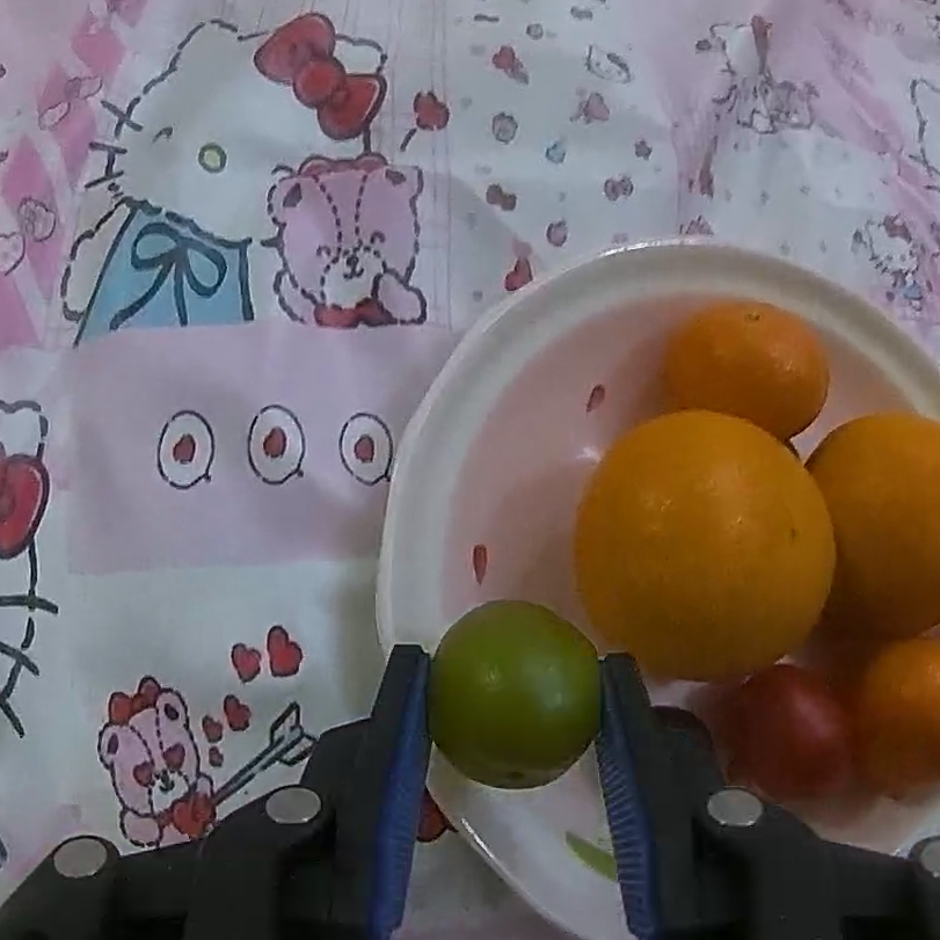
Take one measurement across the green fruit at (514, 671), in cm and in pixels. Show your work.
Actual size ≈ 3.2 cm
Edges: (514, 602), (514, 787)
Size in pixels = 787 − 602 = 185 px
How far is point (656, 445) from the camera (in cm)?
14.8
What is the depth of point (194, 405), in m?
0.160
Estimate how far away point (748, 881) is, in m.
0.066
